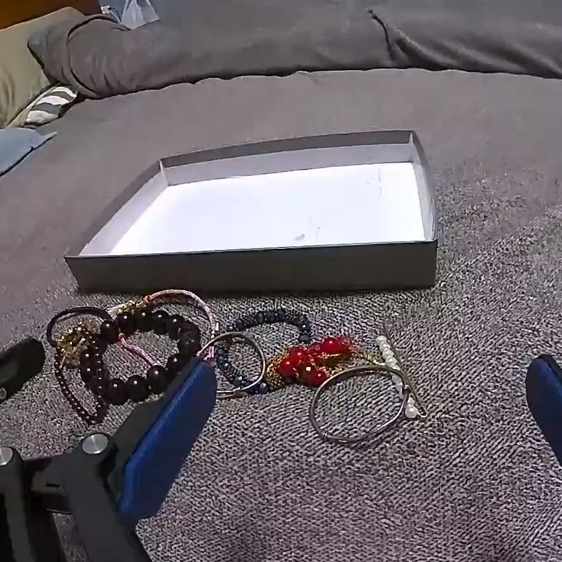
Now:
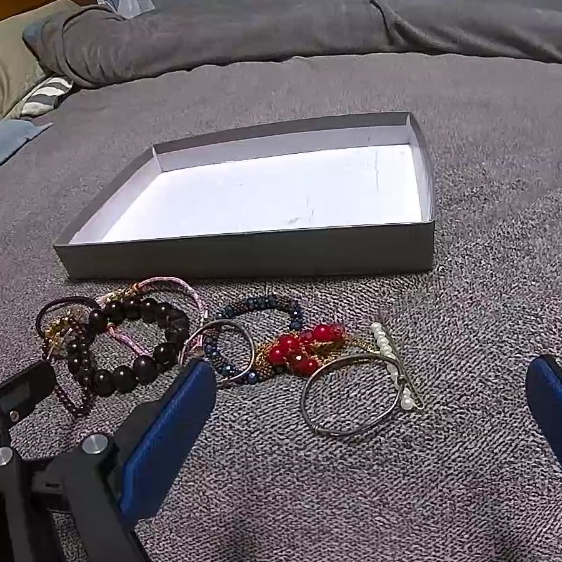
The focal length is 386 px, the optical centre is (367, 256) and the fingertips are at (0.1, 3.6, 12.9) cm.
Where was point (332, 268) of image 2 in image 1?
[339, 283]
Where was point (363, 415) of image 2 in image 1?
[369, 423]
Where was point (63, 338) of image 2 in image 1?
[76, 348]
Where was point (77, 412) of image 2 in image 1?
[91, 420]
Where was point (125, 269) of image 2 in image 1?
[135, 281]
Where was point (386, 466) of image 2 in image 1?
[390, 471]
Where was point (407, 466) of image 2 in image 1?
[411, 471]
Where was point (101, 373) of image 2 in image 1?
[114, 382]
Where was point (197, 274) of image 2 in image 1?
[207, 288]
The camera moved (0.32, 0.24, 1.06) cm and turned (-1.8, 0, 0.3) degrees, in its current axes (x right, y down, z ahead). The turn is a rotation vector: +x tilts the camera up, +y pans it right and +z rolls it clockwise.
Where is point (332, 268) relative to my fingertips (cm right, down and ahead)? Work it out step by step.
Same point in image 1: (339, 283)
Lens distortion: small
Corrected for the turn = (339, 283) rotated by (1.8, 0, -0.3) degrees = (339, 271)
Shift in x = 339 - 332 = 7 px, too small to triangulate
Depth: about 23.1 cm
Right of the camera = (x - centre x) * depth / focal length = (332 - 367) * 23.1 / 386 = -2.1 cm
Down from the camera = (y - centre y) * depth / focal length = (268 - 256) * 23.1 / 386 = 0.7 cm
Offset = (right, down, depth) - fingertips = (-2.1, 0.7, 23.1) - (0.1, 3.6, 12.9) = (-2.2, -2.9, 10.2) cm
Would the fingertips close on that exact spot? no
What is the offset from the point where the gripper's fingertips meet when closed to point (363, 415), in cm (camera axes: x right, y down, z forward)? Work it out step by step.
Same point in image 1: (369, 423)
Lens distortion: too large to triangulate
Depth: about 16.4 cm
Right of the camera: about -0.2 cm
Down from the camera: about 7.2 cm
Offset = (right, down, depth) - fingertips = (-0.2, 7.2, 16.4) - (0.1, 3.6, 12.9) = (-0.3, 3.6, 3.5) cm
Would the fingertips close on that exact spot? no
